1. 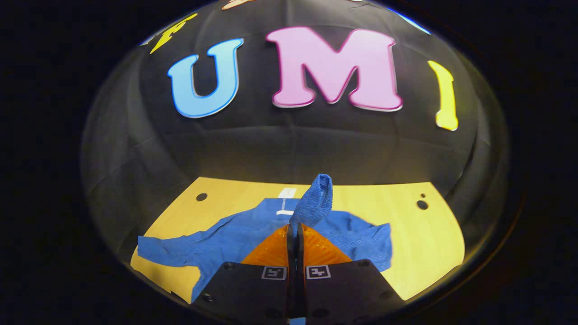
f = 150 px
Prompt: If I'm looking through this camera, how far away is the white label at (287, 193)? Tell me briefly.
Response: 20.4 in from the camera.

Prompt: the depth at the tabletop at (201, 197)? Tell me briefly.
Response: It's 20.2 in away.

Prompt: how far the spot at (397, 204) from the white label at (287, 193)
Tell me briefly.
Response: Approximately 16.6 in.

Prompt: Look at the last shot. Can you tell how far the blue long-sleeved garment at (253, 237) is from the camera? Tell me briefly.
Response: Estimated at 12.9 in.

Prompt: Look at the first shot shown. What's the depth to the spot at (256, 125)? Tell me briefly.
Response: That's 16.8 in.

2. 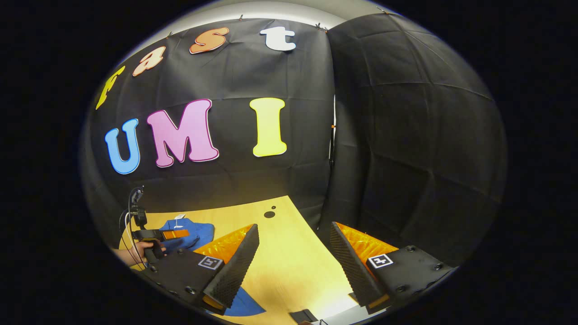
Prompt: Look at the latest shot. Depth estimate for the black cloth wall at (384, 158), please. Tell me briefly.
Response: About 22.7 in from the camera.

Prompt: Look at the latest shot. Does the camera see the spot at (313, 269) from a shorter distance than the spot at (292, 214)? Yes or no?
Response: Yes

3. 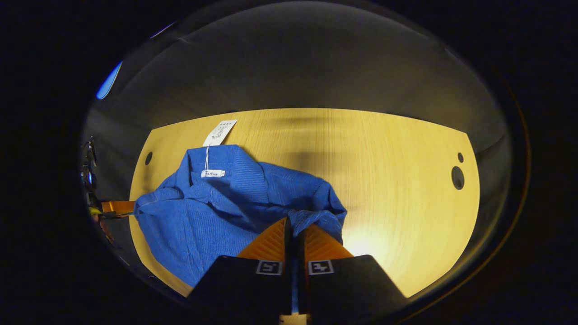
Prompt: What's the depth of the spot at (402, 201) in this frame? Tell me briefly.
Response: 6.8 in.

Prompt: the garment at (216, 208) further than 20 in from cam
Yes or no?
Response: No

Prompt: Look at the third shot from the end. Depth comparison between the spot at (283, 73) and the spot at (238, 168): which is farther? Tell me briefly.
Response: The spot at (238, 168).

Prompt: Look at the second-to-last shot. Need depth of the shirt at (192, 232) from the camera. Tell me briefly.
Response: Its depth is about 19.0 in.

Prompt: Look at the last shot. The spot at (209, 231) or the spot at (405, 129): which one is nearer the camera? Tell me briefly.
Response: Should be the spot at (209, 231).

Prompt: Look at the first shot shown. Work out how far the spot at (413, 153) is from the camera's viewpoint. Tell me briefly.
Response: I'd say 15.0 in.

